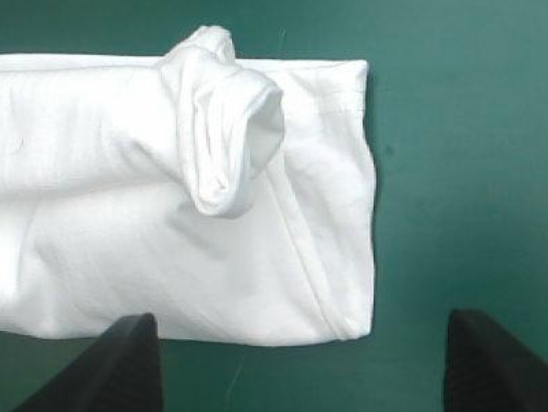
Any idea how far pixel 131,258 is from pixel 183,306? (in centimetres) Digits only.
2.9
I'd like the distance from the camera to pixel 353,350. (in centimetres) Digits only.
27.2
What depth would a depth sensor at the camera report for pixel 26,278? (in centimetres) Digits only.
30.1
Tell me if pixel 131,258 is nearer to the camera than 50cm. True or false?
True
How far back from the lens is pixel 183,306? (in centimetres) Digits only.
26.6
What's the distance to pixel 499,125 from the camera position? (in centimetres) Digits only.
25.7
